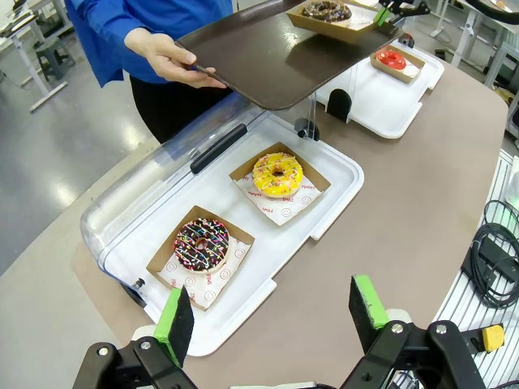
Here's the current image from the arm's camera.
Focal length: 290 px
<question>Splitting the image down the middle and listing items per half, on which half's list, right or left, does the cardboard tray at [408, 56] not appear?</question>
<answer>left</answer>
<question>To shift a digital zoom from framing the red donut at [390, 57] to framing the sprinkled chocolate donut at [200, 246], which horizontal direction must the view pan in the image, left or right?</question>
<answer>left</answer>
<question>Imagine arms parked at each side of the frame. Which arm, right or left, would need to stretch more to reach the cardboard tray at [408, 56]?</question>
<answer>left</answer>
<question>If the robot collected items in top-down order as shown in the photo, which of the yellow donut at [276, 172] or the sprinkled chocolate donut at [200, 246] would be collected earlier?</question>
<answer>the yellow donut</answer>
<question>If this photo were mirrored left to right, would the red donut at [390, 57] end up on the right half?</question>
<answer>no</answer>
